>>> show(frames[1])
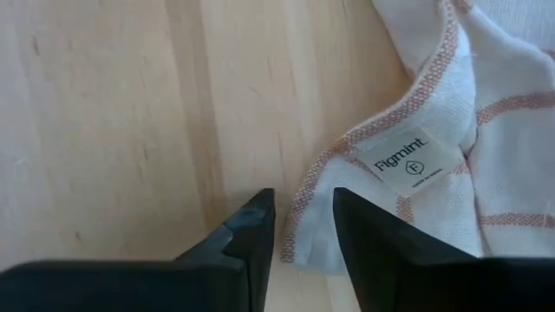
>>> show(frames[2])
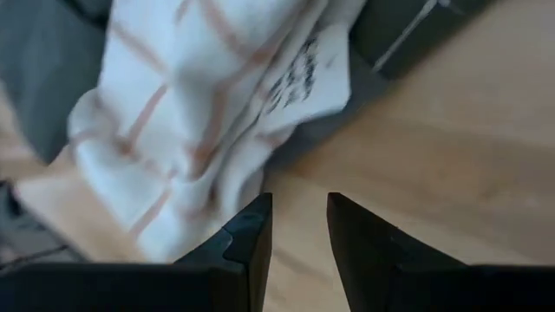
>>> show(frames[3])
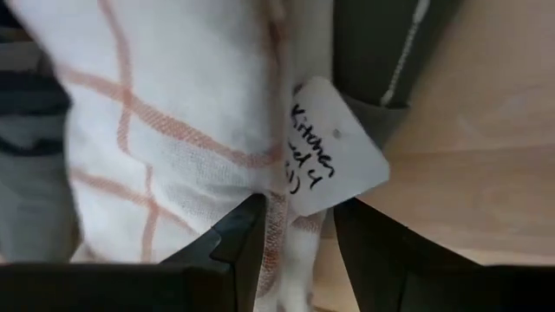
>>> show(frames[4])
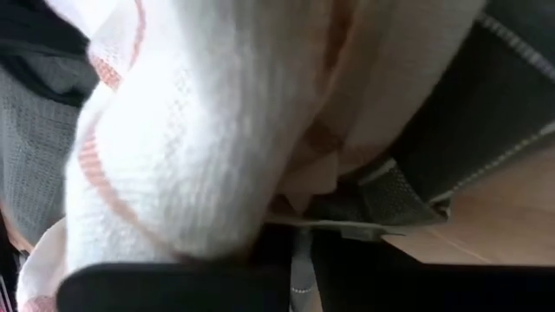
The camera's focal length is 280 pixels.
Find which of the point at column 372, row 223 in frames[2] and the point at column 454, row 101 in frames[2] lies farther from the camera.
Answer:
the point at column 454, row 101 in frames[2]
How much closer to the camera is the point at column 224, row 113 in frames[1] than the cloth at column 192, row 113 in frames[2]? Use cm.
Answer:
3.7cm
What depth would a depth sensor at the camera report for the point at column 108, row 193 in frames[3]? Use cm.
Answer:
14.5cm
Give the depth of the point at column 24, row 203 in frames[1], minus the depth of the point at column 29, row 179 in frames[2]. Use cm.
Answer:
-36.1cm
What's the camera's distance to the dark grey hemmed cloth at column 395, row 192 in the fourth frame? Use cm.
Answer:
8.6cm
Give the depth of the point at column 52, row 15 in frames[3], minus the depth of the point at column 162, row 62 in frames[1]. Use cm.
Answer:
2.6cm
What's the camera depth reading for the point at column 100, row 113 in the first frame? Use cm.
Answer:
8.2cm
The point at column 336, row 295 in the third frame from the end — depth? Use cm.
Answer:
17.6cm
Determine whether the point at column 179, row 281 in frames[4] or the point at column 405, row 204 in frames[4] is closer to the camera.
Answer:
the point at column 179, row 281 in frames[4]
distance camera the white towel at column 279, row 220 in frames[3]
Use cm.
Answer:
11.1cm
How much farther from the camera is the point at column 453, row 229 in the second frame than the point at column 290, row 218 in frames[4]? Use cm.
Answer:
5.7cm
